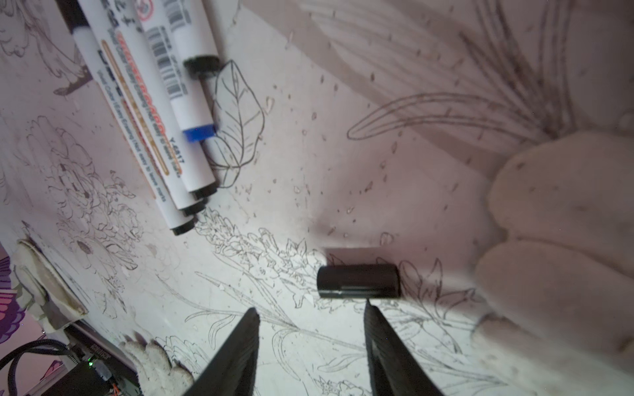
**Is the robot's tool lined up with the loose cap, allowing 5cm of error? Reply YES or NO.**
YES.

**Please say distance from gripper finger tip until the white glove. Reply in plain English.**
Around 9.0cm, I'd say.

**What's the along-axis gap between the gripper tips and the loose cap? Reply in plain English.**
The loose cap: 0.7cm.

